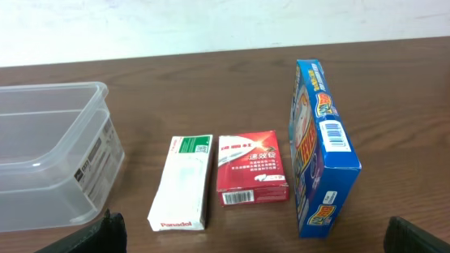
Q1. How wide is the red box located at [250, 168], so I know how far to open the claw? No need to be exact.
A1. 0.07 metres

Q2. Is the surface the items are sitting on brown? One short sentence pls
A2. Yes, the surface is brown.

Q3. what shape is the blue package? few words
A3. Tall, thin rectangular box

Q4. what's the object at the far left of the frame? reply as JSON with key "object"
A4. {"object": "clear plastic bin"}

